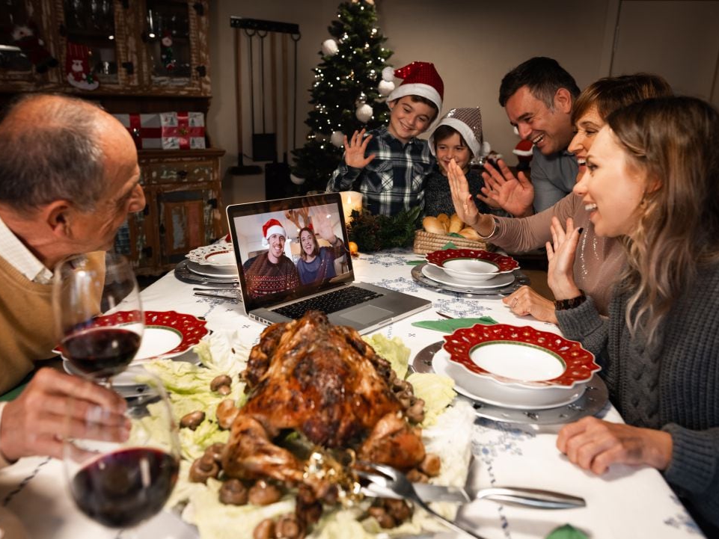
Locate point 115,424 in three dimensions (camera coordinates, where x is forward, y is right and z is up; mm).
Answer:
(594, -287, -182)

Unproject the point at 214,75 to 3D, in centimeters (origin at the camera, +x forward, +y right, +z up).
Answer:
(552, -158, 211)

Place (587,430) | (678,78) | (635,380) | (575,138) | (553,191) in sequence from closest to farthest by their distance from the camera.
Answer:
(587,430) < (635,380) < (575,138) < (553,191) < (678,78)

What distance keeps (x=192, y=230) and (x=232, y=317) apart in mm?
3600

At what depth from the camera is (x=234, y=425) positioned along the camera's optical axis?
801 mm

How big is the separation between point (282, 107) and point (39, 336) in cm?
527

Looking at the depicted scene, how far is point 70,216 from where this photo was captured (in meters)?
1.19

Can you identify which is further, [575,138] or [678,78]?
[678,78]

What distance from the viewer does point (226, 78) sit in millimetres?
5597

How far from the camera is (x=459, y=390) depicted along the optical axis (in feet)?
3.54

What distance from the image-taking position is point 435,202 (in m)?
3.39

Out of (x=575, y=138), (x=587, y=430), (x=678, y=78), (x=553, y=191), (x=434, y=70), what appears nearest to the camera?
(x=587, y=430)

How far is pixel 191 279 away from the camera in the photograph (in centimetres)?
184

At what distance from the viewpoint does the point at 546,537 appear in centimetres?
74

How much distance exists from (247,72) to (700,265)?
5458mm

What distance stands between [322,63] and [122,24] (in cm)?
184

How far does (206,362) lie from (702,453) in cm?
100

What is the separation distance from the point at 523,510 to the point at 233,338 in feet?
2.51

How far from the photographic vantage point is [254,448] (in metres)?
0.75

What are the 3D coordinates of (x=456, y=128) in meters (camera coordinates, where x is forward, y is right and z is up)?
(3.32, 0.63, 0.92)

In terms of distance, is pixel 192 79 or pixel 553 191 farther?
pixel 192 79

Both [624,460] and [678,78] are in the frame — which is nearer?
[624,460]

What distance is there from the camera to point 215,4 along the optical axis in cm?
533
